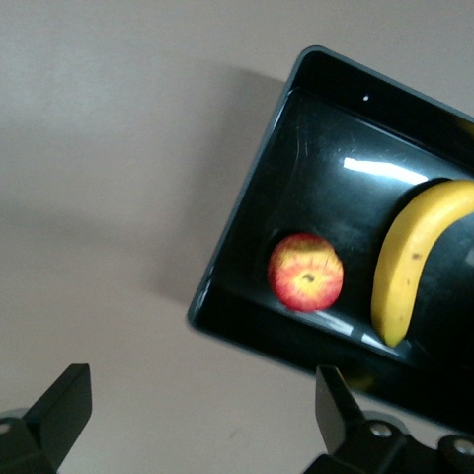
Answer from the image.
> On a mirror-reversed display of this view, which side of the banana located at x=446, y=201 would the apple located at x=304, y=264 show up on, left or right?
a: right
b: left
a
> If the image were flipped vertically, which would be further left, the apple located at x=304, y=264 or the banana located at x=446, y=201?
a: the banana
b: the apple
b
